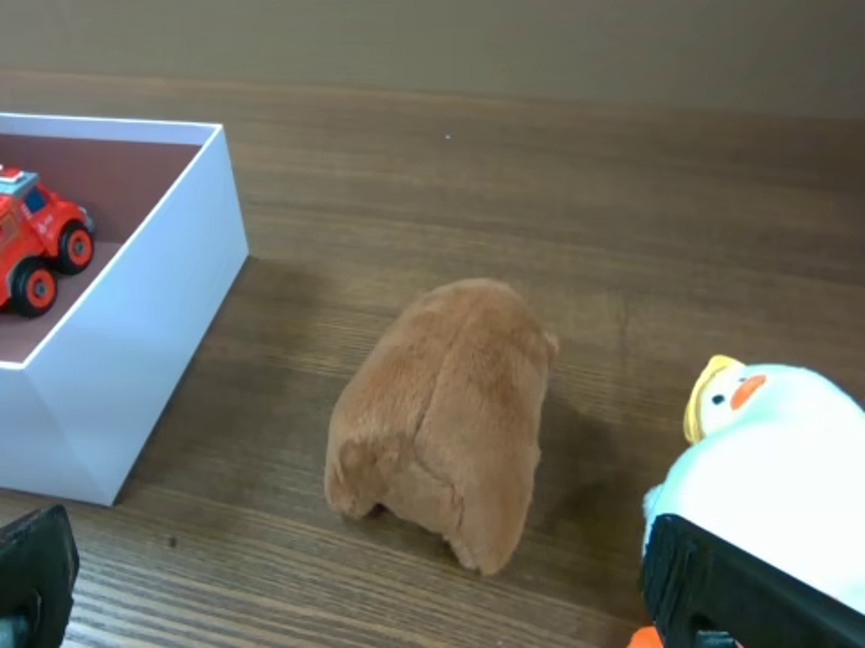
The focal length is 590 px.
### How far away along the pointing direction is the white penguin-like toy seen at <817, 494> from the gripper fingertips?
6.3 centimeters

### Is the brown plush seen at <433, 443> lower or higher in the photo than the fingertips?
Higher

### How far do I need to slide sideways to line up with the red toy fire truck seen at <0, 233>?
Left 20.4 centimeters

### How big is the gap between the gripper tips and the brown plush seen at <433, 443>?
10.3 centimeters

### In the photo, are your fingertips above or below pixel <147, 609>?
Above

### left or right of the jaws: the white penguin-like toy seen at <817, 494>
Right

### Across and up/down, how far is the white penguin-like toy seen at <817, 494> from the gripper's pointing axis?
Right 13.2 centimeters / down 4.6 centimeters

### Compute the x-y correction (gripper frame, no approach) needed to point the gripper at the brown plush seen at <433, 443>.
Right 2.1 centimeters / down 4.7 centimeters

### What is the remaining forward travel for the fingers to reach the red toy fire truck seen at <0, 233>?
23.7 centimeters

